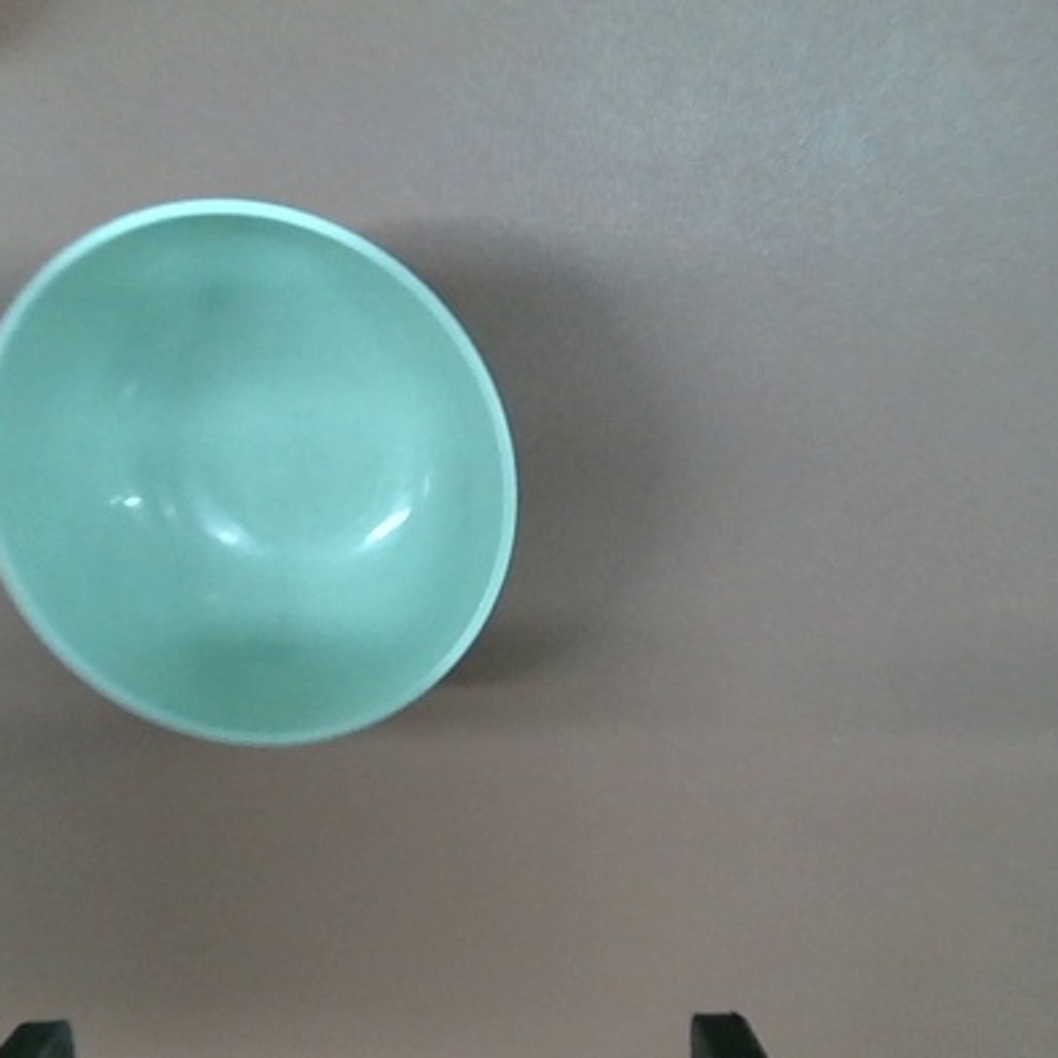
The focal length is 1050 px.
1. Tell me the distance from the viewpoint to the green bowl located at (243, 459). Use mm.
I'd estimate 303 mm.
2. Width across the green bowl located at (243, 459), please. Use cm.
About 13.5 cm.
